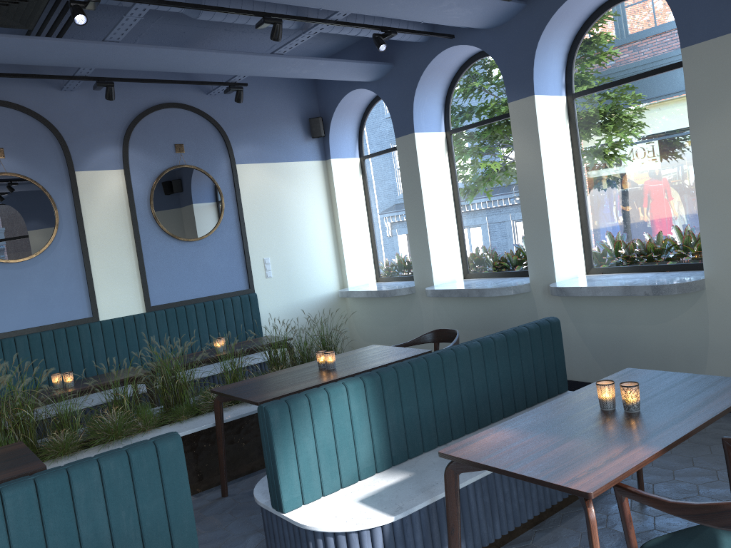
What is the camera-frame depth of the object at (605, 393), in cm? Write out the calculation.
Edge pixels: (605, 379), (608, 411)
True size parallel to the image plane ≈ 13.9 cm
Size in the image = √((608 - 605)² + (411 - 379)²) = 32 px
Focal length ≈ 630 px
Distance = focal length · true size / size in the image = 630 · 13.9 / 32 = 273.7 cm
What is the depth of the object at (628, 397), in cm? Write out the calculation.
Edge pixels: (629, 381), (633, 413)
True size parallel to the image plane ≈ 13.7 cm
Size in the image = √((633 - 629)² + (413 - 381)²) = 32 px
Distance = focal length · true size / size in the image = 630 · 13.7 / 32 = 269.7 cm
